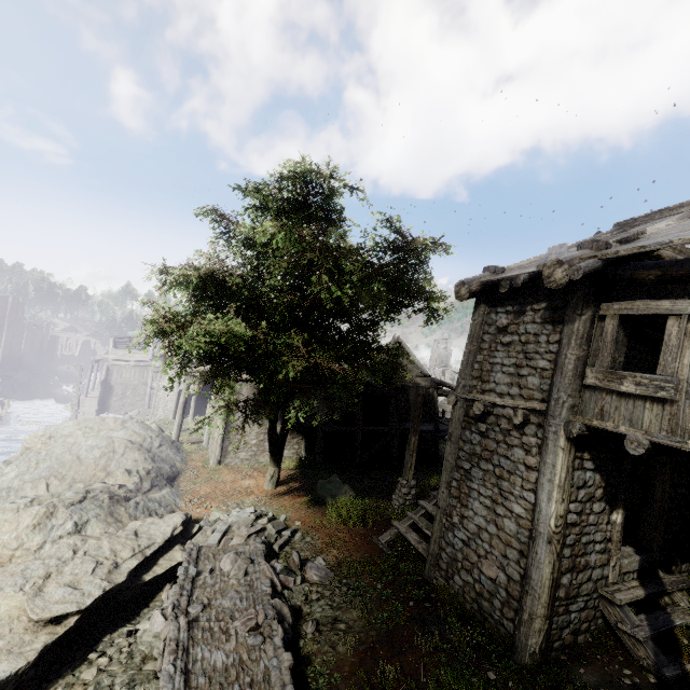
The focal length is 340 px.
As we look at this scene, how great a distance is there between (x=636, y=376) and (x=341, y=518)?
33.8 feet

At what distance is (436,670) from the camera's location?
6.19 metres

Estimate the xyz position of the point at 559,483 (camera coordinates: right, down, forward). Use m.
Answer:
(3.92, 2.53, 6.31)

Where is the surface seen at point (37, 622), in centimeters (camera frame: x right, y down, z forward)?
(-568, 512, 637)

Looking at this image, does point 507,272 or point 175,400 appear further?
point 175,400

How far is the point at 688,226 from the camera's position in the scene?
6.14 m

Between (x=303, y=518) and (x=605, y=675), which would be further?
(x=303, y=518)

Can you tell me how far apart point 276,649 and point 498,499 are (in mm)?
5159

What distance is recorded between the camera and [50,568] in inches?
303

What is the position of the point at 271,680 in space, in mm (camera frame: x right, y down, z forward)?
(-1221, 5552, 5703)

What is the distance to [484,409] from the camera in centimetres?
789

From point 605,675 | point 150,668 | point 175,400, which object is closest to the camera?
point 605,675

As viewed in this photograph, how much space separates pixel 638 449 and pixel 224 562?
926 centimetres

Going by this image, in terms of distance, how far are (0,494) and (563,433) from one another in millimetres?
18049

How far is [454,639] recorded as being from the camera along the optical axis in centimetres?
684

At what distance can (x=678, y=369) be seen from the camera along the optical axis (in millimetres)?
5227

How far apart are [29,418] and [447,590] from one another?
145ft

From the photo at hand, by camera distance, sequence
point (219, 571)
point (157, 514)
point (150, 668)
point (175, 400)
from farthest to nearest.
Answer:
point (175, 400) → point (157, 514) → point (219, 571) → point (150, 668)

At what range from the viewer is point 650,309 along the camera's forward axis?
5625mm

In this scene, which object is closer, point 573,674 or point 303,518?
point 573,674

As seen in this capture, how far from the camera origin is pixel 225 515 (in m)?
12.2

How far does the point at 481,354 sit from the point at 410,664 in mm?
6521

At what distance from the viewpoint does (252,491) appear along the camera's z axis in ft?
50.3
